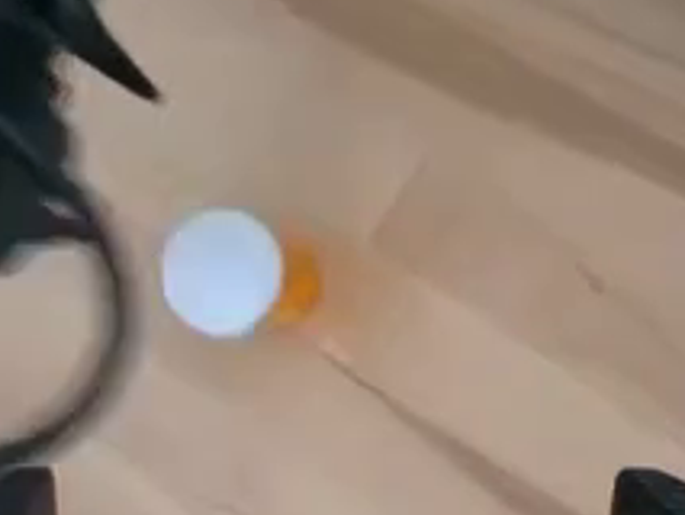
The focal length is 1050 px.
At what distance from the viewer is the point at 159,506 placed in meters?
0.443

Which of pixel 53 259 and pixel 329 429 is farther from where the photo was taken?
pixel 53 259

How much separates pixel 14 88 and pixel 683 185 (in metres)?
0.252

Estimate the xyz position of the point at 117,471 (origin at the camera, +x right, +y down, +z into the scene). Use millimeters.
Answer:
(-101, 95, 450)

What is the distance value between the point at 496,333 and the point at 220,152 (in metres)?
0.141

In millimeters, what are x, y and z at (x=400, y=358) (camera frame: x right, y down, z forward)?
(22, 41, 421)

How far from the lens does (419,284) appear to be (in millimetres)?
422

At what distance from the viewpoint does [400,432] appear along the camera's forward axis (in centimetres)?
41.8

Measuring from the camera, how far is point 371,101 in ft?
1.426

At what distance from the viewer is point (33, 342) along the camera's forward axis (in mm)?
467

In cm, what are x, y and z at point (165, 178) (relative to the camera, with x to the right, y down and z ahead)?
(-7.9, -3.4, 45.7)

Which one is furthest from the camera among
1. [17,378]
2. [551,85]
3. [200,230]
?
[17,378]

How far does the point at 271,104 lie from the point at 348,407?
0.132 metres

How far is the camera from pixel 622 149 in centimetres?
40.7

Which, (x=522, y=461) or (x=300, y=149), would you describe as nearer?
(x=522, y=461)

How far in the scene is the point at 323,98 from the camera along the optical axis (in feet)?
1.445

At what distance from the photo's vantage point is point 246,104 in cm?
45.0

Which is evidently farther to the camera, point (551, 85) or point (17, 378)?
point (17, 378)

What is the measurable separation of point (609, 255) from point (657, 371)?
4.7cm

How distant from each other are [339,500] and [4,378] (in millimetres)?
169

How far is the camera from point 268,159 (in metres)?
0.445

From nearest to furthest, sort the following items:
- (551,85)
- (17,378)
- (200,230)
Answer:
1. (200,230)
2. (551,85)
3. (17,378)

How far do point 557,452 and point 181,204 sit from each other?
189mm
